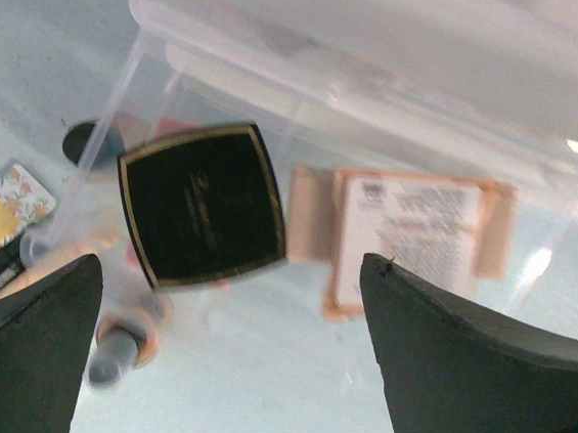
[request] Which side of the image, right or left, is nearer to the black cap @ (x=76, y=142)?
[reply] left
[request] Approaching the black cap @ (x=76, y=142) to sweep it over to the black square compact: come at it from the right or left, in camera terms?
[reply] left
[request] After exchanging the two side halves of this picture, would the right half contain the beige palette?
[reply] no
[request] If the beige palette were removed, would the number of items to the left of the gripper, from the camera's view, go down?
[reply] no
[request] If you kept only the pixel columns with index above width / 2, would the black square compact still be visible?
[reply] no
